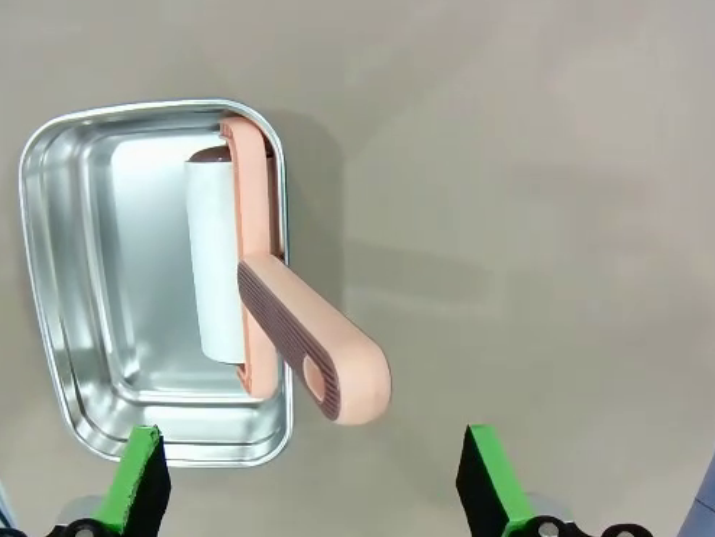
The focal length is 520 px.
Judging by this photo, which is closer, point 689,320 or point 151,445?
point 151,445

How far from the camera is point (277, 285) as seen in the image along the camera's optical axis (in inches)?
7.58

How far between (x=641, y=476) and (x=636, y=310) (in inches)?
6.06

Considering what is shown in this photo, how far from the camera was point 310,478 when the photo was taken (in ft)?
1.10

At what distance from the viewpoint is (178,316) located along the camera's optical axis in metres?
0.29

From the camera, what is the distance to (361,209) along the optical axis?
285 mm

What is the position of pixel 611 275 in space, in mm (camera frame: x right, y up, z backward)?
(162, -2, -307)

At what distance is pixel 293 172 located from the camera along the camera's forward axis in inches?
10.90

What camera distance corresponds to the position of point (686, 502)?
37.8 centimetres

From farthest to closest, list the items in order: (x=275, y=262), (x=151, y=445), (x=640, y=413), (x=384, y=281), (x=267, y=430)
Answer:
(x=640, y=413) > (x=384, y=281) > (x=267, y=430) > (x=275, y=262) > (x=151, y=445)

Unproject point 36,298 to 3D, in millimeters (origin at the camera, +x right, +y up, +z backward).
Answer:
(-157, -13, -224)

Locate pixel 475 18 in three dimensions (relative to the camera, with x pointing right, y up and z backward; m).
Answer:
(0.065, 0.136, -0.259)

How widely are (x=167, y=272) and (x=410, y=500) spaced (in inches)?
8.94

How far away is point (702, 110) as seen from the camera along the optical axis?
0.28 metres

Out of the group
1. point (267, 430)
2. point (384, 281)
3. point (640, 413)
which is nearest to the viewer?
point (267, 430)

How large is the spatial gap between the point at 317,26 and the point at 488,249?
0.510 ft

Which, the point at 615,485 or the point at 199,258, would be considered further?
the point at 615,485

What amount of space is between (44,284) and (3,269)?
8.3 cm

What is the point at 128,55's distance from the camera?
0.823 feet

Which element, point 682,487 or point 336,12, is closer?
point 336,12

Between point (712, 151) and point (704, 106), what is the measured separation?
0.100 ft

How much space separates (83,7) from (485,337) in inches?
12.04

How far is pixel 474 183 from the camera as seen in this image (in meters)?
0.28
